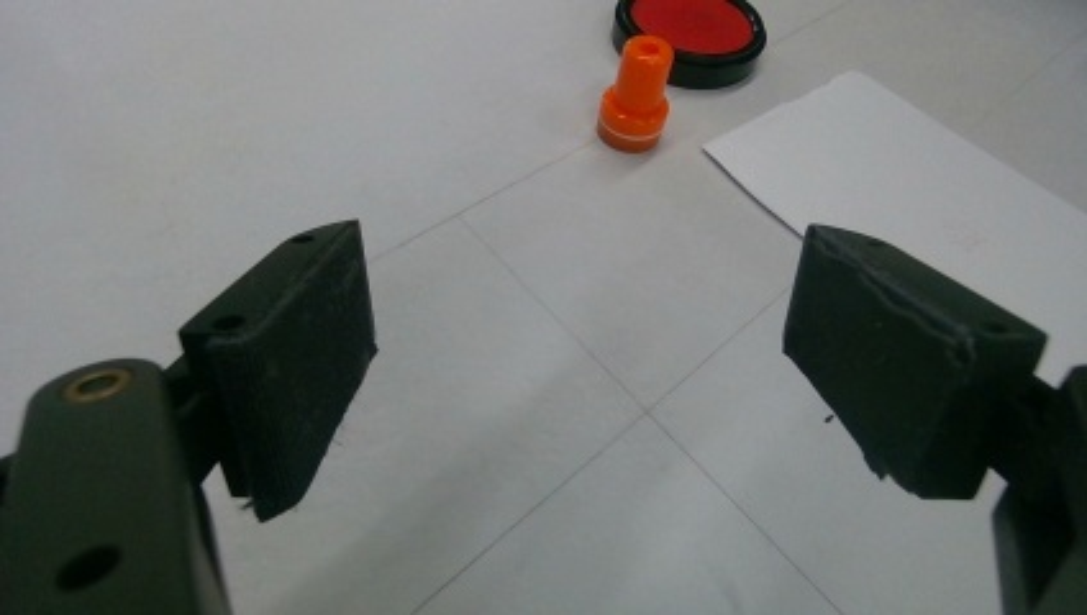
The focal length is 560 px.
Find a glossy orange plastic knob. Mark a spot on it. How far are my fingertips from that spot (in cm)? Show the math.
Where the fingertips would meet: pixel (568, 283), depth ≈ 10.8 cm
Glossy orange plastic knob: pixel (631, 101), depth ≈ 20.1 cm
Ahead = object depth − fingertip depth = 20.1 − 10.8 = 9.3 cm
Right of the fingertips ≈ 2.7 cm
Down from the fingertips ≈ -7.0 cm
Straight-line distance = √(ahead² + right² + down²) = √(9.3² + 2.7² + (-7.0)²) = 11.9 cm
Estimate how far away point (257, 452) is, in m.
0.072
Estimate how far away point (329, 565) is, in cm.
12.7
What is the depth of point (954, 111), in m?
0.248
